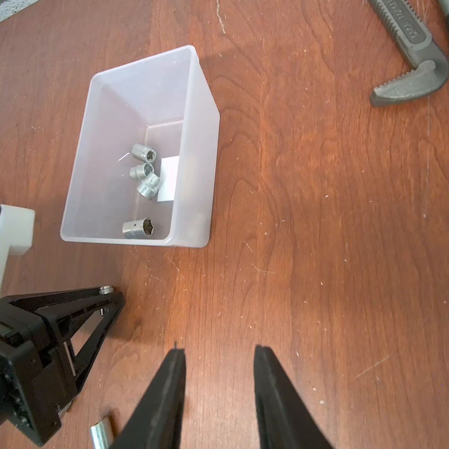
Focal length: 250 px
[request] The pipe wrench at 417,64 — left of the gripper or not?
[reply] no
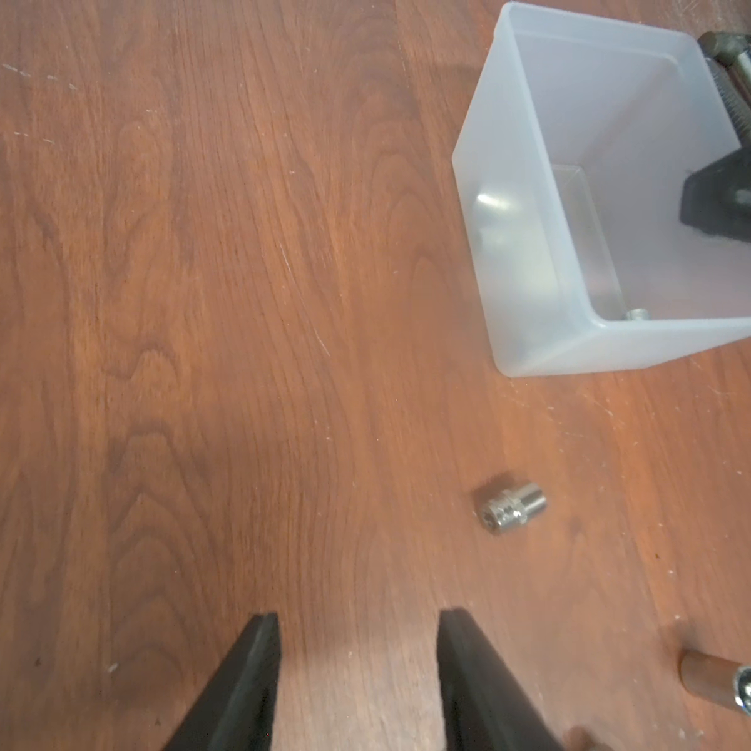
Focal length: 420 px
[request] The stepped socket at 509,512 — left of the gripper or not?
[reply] no
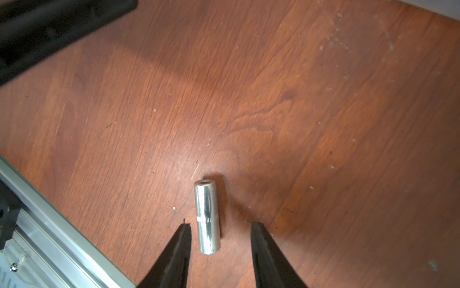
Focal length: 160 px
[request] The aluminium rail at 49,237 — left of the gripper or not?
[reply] yes
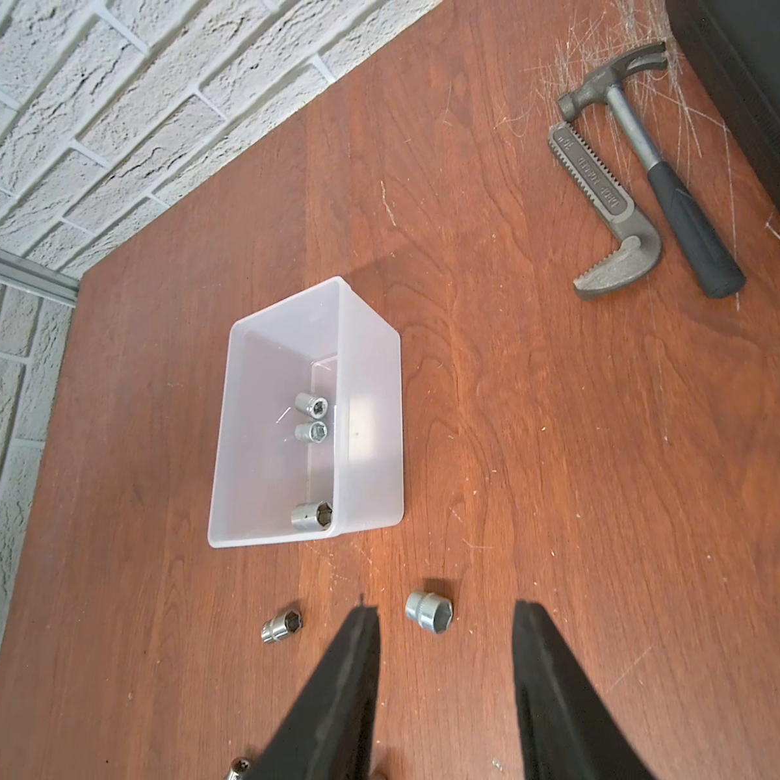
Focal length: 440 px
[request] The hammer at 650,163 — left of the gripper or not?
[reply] no
